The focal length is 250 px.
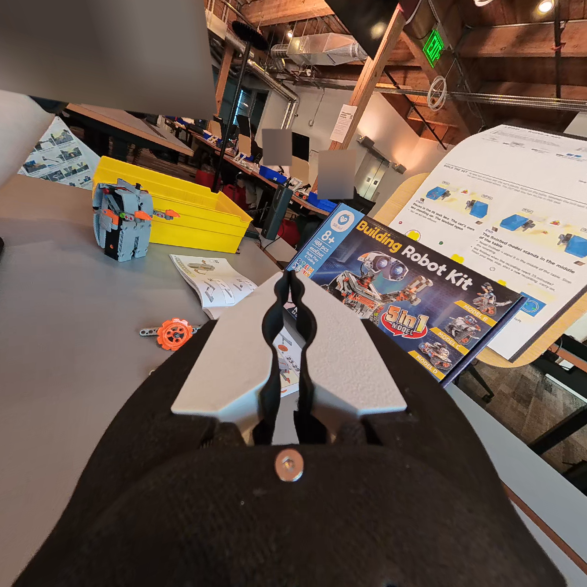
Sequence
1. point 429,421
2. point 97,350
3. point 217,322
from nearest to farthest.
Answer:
point 429,421 < point 217,322 < point 97,350

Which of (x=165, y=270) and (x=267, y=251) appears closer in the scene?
(x=165, y=270)

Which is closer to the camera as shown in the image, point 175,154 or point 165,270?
point 165,270

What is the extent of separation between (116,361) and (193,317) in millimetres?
118

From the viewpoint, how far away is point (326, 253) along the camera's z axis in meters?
0.451

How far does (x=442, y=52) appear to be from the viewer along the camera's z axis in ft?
11.105

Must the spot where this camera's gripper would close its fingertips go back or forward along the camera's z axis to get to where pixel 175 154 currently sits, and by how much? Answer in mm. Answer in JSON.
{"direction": "forward", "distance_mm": 1487}

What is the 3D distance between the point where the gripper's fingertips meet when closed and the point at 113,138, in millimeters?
1796

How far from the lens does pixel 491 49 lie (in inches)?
126.14

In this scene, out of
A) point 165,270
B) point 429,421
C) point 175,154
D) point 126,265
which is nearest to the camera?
point 429,421

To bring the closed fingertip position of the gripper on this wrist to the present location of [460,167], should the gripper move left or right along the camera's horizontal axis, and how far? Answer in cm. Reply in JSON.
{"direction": "right", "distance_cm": 30.3}

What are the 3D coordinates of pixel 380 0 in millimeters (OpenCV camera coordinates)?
(919, -3096, 2602)

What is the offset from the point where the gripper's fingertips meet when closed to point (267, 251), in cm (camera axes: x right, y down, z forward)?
(-8.0, -11.8, 60.9)

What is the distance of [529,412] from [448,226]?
2.746 meters

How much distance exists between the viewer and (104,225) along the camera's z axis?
0.386 metres

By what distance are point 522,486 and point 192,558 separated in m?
0.515

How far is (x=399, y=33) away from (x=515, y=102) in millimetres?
1829

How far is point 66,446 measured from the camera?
0.621ft

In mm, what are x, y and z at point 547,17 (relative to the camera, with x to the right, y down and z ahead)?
(2858, -3106, 2769)

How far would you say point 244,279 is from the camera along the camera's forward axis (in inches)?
19.86

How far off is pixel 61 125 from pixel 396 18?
11.910 ft

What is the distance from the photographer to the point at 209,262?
53.7cm

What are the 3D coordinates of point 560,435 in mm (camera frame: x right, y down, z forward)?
(1459, 777, 1345)

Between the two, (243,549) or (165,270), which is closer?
(243,549)

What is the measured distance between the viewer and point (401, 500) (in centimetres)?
4.5

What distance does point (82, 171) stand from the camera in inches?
52.40

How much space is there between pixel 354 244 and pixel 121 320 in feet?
1.194
